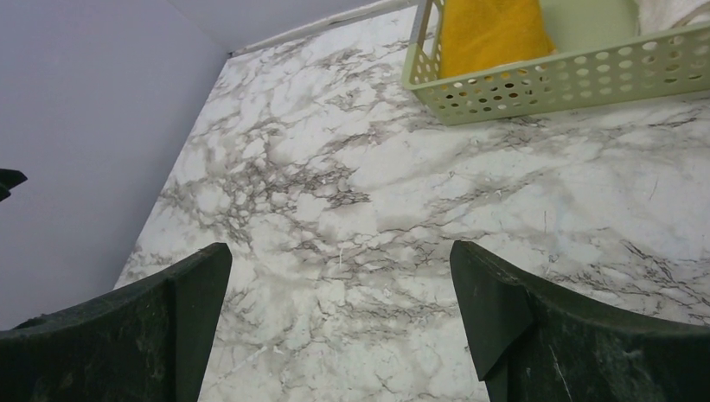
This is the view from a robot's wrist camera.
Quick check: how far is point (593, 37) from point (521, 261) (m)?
Approximately 0.245 m.
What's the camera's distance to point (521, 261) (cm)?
32.9 cm or so.
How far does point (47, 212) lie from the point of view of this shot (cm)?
That's 68.6 cm.
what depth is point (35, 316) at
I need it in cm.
It's roughly 68.0 cm from the lens.
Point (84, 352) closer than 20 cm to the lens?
yes
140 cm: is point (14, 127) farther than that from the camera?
no
